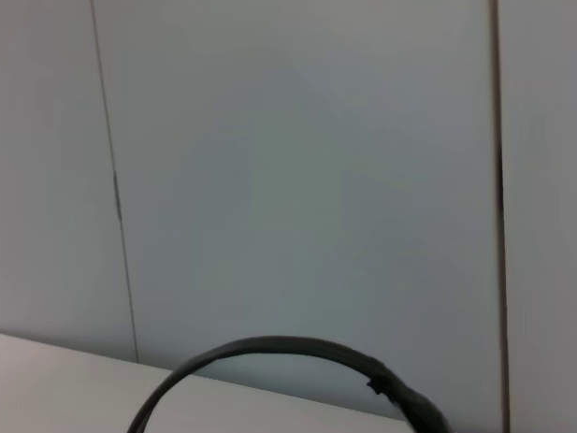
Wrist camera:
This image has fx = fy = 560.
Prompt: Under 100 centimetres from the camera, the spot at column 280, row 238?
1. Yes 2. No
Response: 1

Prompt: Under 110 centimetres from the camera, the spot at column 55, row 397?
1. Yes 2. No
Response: 1

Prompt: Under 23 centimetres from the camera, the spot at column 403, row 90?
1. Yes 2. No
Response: 2

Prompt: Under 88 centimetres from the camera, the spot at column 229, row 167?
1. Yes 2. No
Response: 1

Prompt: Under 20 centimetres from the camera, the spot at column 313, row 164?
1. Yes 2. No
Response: 2

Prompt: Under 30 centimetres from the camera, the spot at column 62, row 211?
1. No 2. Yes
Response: 1

